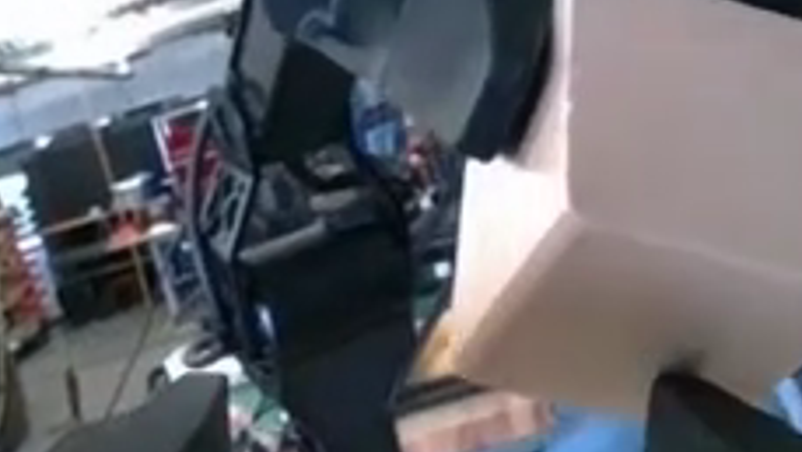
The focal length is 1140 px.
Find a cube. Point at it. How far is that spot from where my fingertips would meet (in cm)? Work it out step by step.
Where the fingertips would meet: at (462, 432), depth ≈ 11.0 cm
Cube: at (674, 194), depth ≈ 9.6 cm
Ahead = object depth − fingertip depth = 9.6 − 11.0 = -1.4 cm
Right of the fingertips ≈ 1.7 cm
Down from the fingertips ≈ -2.2 cm
Straight-line distance = √(ahead² + right² + down²) = √((-1.4)² + 1.7² + (-2.2)²) = 3.1 cm
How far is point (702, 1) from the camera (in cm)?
10.7
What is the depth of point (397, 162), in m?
0.48
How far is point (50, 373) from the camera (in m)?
5.64
